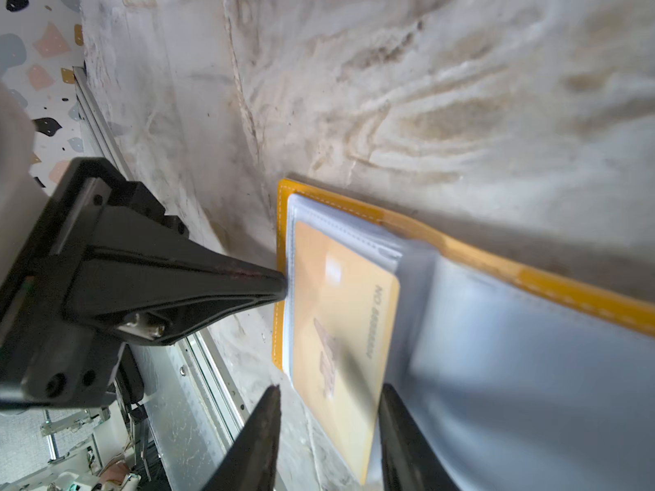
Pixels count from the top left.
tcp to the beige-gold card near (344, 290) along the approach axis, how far roughly 1.8 centimetres
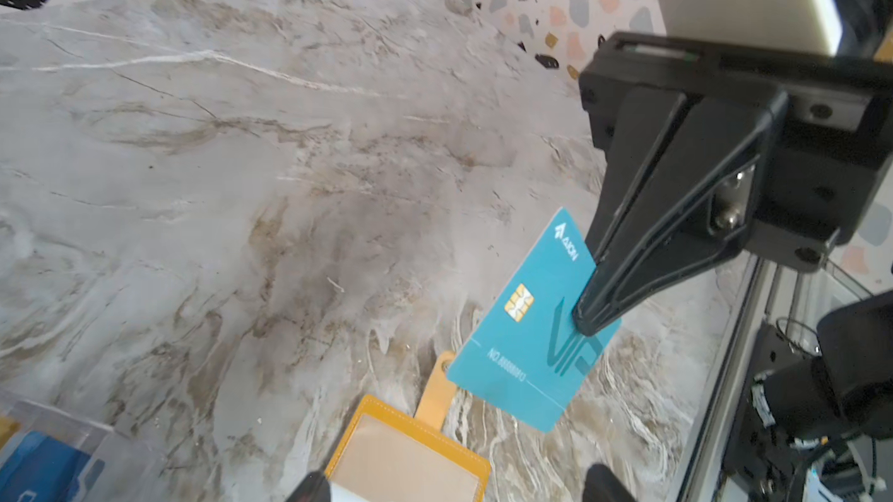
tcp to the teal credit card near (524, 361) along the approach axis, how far roughly 4.5 centimetres
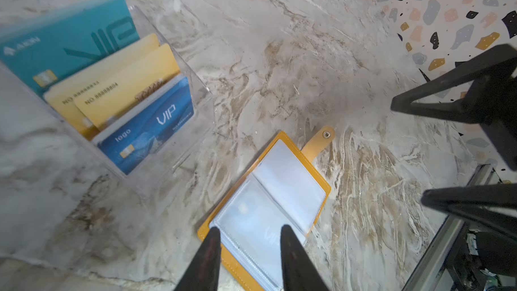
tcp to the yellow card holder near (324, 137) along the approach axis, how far roughly 17.5 centimetres
